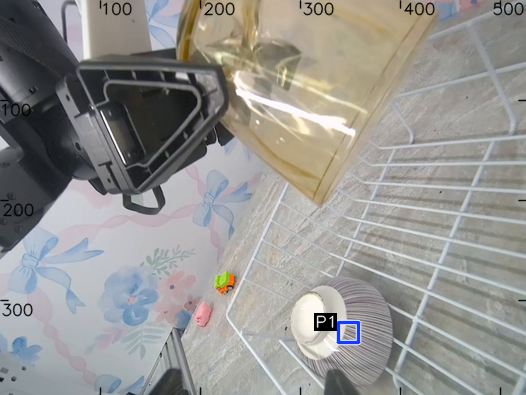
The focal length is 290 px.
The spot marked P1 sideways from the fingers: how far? Right 91 mm
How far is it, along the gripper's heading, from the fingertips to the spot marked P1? Approximately 131 mm
